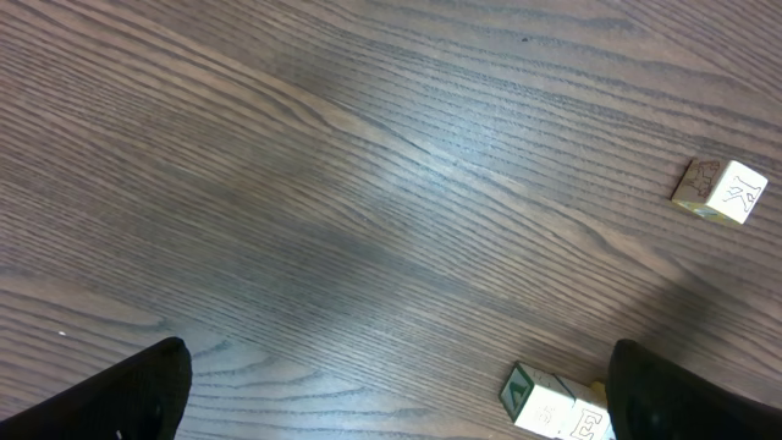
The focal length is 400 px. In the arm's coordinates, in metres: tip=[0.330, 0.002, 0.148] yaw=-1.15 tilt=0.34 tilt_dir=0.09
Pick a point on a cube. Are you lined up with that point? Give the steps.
Cube: pixel (588, 423)
Where the gripper would land: (363, 240)
Offset right in the image ≈ 0.142 m
Offset up in the image ≈ -0.115 m
Image right, in the arm's axes = (cos(yaw), sin(yaw)) = (cos(-1.15), sin(-1.15)) = (0.408, -0.913)
Image up, in the arm's axes = (-sin(yaw), cos(yaw)) = (0.913, 0.408)
Move = offset right × image right + offset up × image up = 0.142 × (0.408, -0.913) + (-0.115) × (0.913, 0.408) = (-0.047, -0.177) m
Target = tip + move = (0.330, 0.002) + (-0.047, -0.177) = (0.283, -0.175) m
Length of the move = √((-0.047)² + (-0.177)²) = 0.183 m
Lined up (within 0.02 m)? 0.183 ≥ 0.02, so no
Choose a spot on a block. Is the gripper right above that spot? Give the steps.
Block: pixel (721, 188)
Where the gripper would land: (363, 240)
Offset right in the image ≈ 0.212 m
Offset up in the image ≈ 0.035 m
Image right, in the arm's axes = (cos(yaw), sin(yaw)) = (cos(-1.15), sin(-1.15)) = (0.408, -0.913)
Image up, in the arm's axes = (-sin(yaw), cos(yaw)) = (0.913, 0.408)
Move = offset right × image right + offset up × image up = 0.212 × (0.408, -0.913) + 0.035 × (0.913, 0.408) = (0.118, -0.179) m
Target = tip + move = (0.330, 0.002) + (0.118, -0.179) = (0.448, -0.177) m
Length of the move = √(0.118² + (-0.179)²) = 0.214 m
Lined up (within 0.02 m)? 0.214 ≥ 0.02, so no
